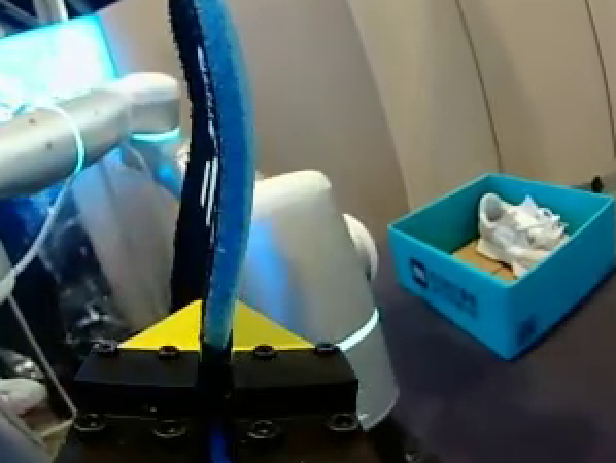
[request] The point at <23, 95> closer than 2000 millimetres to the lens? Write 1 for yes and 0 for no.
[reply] 1
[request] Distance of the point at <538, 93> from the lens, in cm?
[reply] It's about 219.5 centimetres away.
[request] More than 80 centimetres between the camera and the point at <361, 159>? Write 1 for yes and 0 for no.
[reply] 1
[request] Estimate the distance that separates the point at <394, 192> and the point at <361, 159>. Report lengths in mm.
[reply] Close to 238 millimetres.
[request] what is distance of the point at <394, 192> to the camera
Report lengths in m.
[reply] Somewhere near 2.125 metres.
